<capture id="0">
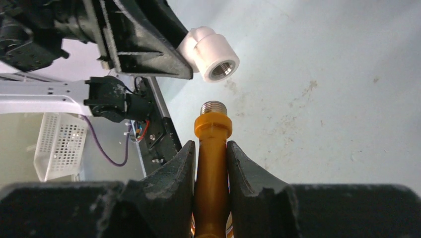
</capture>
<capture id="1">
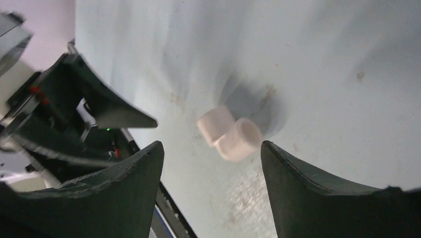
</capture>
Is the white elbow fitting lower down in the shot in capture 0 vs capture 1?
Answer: no
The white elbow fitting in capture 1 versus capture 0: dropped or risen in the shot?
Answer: dropped
